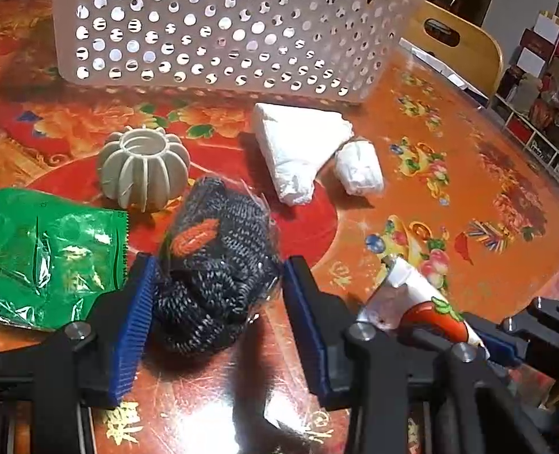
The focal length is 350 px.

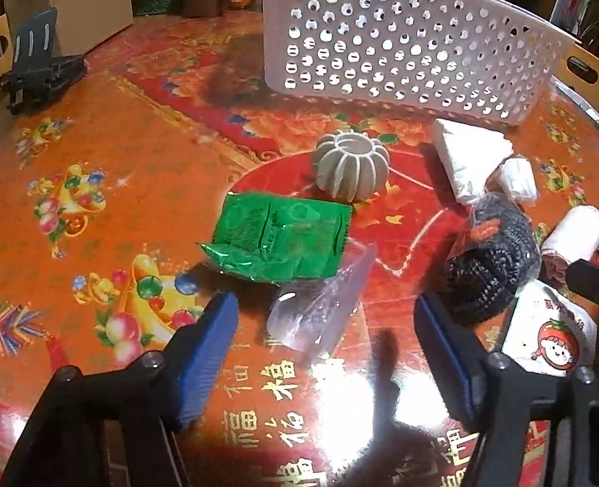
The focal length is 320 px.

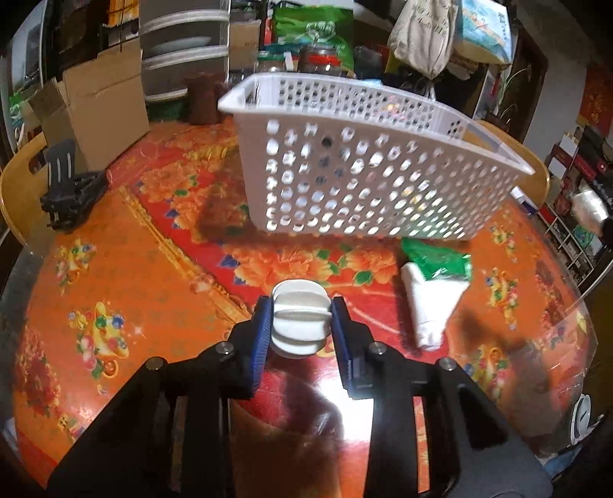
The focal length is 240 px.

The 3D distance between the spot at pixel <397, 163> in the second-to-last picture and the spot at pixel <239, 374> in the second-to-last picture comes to 171 mm.
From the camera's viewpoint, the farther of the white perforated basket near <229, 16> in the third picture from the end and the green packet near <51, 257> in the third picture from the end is the white perforated basket.
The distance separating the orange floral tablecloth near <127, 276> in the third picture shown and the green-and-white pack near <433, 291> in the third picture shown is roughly 266 mm.
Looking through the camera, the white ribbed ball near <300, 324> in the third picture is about 108 mm away.
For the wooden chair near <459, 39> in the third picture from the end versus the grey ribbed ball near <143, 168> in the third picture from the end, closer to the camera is the grey ribbed ball.
